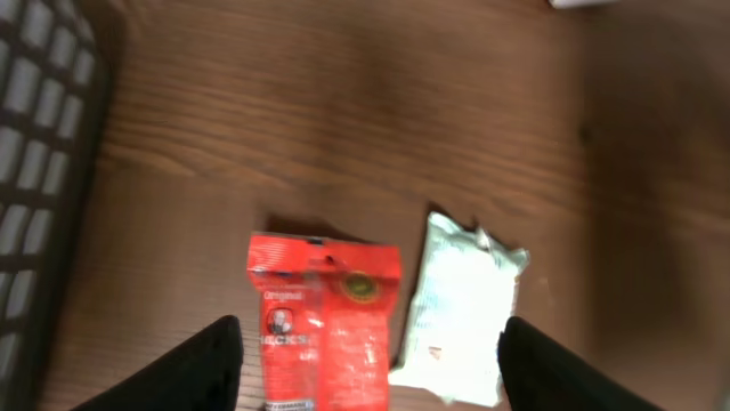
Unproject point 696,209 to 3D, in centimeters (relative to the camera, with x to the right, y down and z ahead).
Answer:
(30.6, 0.3, 34.1)

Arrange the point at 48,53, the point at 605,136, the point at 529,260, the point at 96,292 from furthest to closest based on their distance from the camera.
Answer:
the point at 605,136 > the point at 529,260 > the point at 96,292 > the point at 48,53

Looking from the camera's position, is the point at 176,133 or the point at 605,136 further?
the point at 605,136

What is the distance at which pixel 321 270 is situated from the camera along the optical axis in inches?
10.45

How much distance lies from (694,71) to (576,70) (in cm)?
12.8

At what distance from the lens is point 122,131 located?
28.1 cm

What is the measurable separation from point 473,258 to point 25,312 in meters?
0.296

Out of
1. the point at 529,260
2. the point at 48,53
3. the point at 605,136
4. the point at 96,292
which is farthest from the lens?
the point at 605,136

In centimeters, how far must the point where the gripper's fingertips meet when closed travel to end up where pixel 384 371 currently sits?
18.3

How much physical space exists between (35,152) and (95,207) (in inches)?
2.90

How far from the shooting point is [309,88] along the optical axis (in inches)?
12.06

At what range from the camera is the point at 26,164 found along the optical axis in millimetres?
200

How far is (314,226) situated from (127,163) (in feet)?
0.489

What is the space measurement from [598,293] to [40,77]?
42.1 cm

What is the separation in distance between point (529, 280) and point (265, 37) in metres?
0.300

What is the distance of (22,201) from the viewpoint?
201 millimetres

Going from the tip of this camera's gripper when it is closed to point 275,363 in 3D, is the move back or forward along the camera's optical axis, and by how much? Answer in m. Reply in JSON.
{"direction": "forward", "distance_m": 0.139}

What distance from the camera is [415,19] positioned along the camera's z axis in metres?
0.328

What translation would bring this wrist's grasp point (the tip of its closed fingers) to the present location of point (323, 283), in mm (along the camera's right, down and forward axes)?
(-30, 20, 162)

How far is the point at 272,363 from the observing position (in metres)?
0.234

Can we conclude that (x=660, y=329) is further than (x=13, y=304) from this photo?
Yes

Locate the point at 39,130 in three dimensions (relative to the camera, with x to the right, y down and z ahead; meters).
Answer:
(-0.184, -0.042, 0.206)

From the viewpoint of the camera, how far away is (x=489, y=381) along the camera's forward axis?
28.3 cm

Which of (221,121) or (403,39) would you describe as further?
(403,39)

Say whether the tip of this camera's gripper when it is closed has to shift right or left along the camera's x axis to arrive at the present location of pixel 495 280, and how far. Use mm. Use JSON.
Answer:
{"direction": "right", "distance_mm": 101}

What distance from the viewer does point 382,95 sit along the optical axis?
314 mm

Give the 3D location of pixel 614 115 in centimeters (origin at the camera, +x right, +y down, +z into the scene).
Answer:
(23.0, -8.4, 34.3)
